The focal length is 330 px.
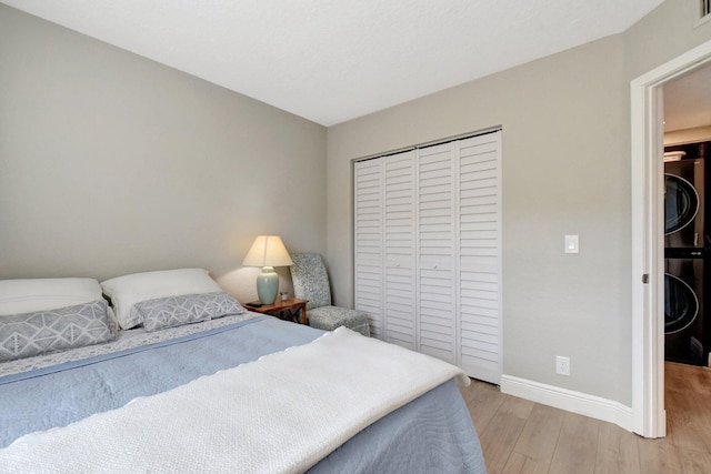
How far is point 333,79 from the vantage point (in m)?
2.54

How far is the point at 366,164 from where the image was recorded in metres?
3.38

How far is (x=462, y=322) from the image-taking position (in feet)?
8.77

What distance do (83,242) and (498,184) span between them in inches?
112

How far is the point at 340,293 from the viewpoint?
354 centimetres

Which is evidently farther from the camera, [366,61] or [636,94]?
[366,61]

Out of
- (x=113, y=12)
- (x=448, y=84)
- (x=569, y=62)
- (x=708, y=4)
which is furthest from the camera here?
(x=448, y=84)

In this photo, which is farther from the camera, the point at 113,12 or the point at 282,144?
the point at 282,144

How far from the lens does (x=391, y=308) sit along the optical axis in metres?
3.16

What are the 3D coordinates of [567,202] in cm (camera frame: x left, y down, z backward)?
(-140, -23, -216)

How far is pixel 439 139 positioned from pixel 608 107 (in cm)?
114

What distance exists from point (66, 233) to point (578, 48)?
3.41 meters

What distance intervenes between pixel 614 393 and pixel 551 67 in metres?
2.15

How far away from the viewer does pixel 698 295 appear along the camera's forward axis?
9.82 feet

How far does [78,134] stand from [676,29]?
338 centimetres

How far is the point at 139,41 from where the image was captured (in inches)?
82.0

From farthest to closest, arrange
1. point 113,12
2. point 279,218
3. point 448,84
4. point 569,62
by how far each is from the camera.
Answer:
point 279,218 → point 448,84 → point 569,62 → point 113,12

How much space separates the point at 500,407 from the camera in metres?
2.20

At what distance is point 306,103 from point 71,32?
1635 millimetres

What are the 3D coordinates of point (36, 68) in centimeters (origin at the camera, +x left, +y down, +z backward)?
(183, -97, -186)

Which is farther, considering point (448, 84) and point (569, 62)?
point (448, 84)

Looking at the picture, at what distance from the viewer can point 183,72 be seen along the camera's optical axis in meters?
2.48

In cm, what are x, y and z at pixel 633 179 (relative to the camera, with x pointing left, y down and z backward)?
(-159, -33, -186)
